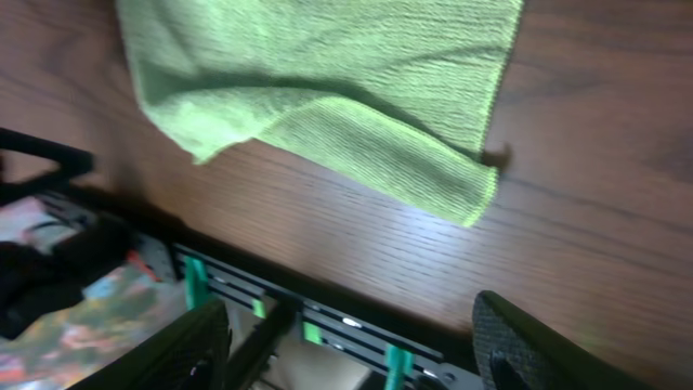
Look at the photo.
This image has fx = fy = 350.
(1) hey which is further back, point (619,204) or point (205,354)
a: point (619,204) b: point (205,354)
Solution: a
(2) How much distance separates the camera from point (256,105)?
a: 4.4 in b: 1.0 in c: 9.5 in d: 2.1 in
Solution: c
(3) For point (341,308) and point (300,62), how much farther from the camera is the first?
a: 2.8 in b: 1.4 in c: 0.7 in
Solution: a
(4) When you look at this photo, can you tell me which of the two, point (186,351) or point (523,207), is positioned farther away from the camera that took it?
a: point (523,207) b: point (186,351)
Solution: a
